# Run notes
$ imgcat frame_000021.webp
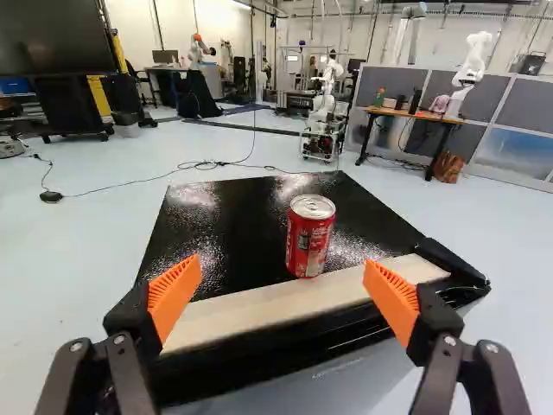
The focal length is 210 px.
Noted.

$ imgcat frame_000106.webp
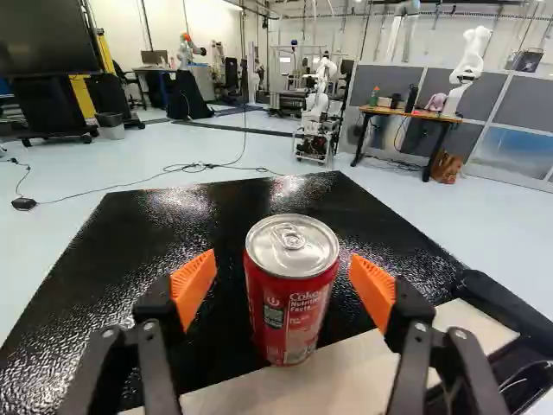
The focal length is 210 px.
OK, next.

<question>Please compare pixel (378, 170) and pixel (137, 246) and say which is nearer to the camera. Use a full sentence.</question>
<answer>The nearer to the camera, of pixel (378, 170) and pixel (137, 246), is pixel (137, 246).</answer>
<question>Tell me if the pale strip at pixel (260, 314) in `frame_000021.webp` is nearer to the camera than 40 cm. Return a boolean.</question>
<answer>True</answer>
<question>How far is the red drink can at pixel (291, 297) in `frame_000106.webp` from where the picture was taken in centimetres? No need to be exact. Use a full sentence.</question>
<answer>The z-distance from the camera to the red drink can at pixel (291, 297) in `frame_000106.webp` is 11 cm.</answer>
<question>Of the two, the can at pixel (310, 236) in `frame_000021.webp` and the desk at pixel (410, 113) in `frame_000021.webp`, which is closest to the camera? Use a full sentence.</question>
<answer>Comparing how far the can at pixel (310, 236) in `frame_000021.webp` and the desk at pixel (410, 113) in `frame_000021.webp` are from the camera, the nearer is the can.</answer>
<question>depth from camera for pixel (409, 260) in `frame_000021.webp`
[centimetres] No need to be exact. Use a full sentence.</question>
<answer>The distance from the camera to pixel (409, 260) in `frame_000021.webp` is 32 cm.</answer>
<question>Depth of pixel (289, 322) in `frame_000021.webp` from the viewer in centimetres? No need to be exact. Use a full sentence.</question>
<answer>The distance between the lens and pixel (289, 322) in `frame_000021.webp` is 24 cm.</answer>
